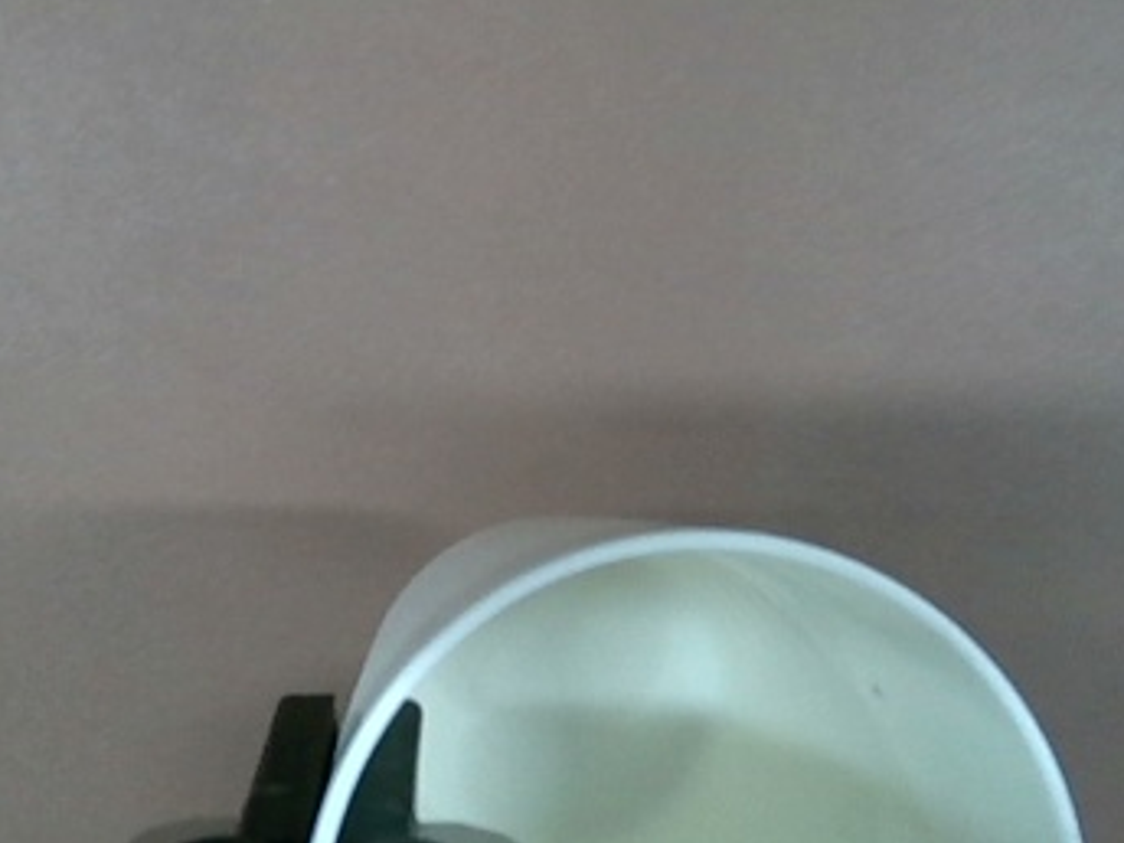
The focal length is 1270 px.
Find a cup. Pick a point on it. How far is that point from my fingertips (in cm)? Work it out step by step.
Where the fingertips would meet: pixel (342, 820), depth ≈ 16.4 cm
Cup: pixel (727, 710), depth ≈ 19.8 cm
Forward = object depth - fingertip depth = 19.8 - 16.4 = 3.4 cm
Right of the fingertips ≈ 5.8 cm
Down from the fingertips ≈ -0.4 cm
Straight-line distance = √(forward² + right² + down²) = √(3.4² + 5.8² + (-0.4)²) = 6.7 cm
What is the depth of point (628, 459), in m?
0.242
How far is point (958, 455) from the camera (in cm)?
24.3
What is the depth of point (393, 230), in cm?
24.1
